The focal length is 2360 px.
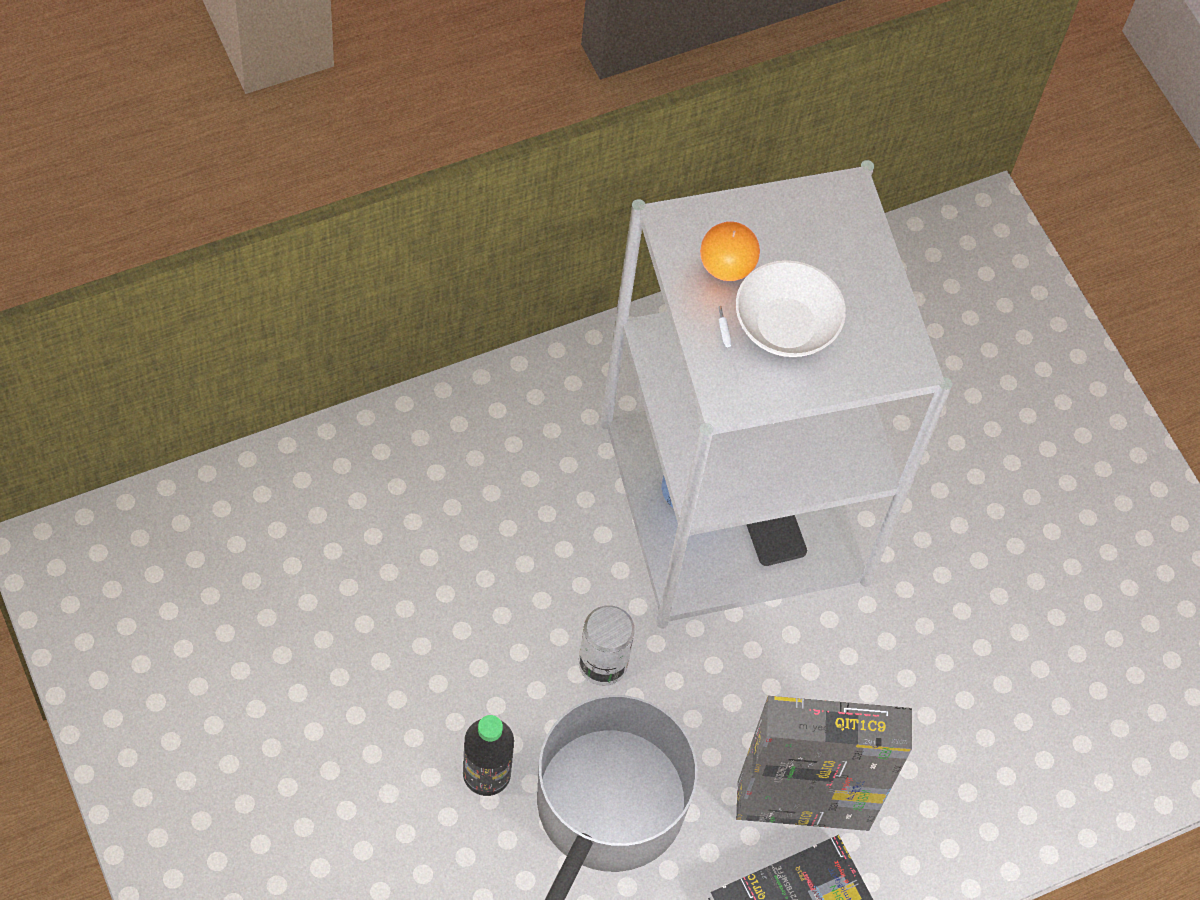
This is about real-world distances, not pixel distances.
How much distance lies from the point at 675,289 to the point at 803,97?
48.1 cm

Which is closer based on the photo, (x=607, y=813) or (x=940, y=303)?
(x=607, y=813)

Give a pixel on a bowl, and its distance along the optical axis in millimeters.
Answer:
(790, 308), 2776 millimeters

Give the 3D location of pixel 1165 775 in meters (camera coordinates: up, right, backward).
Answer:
(-0.432, 0.750, -3.134)

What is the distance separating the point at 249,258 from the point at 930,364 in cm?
83.7

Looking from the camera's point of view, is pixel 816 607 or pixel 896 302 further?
pixel 816 607

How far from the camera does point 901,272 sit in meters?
2.815

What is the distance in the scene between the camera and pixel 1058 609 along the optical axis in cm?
323.7

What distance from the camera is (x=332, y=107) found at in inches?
172.77

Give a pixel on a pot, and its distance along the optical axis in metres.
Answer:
(613, 785), 3.071 metres

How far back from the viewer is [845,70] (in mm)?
3116

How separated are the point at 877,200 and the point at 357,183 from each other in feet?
5.443

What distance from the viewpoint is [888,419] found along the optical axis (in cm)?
335.7

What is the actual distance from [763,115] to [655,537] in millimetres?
588

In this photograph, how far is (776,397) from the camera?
272.3 centimetres

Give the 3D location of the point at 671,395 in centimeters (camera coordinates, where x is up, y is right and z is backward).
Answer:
(7.0, 9.1, -302.3)

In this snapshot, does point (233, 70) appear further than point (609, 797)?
Yes

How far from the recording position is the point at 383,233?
2.976 metres

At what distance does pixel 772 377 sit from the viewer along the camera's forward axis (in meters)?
2.735
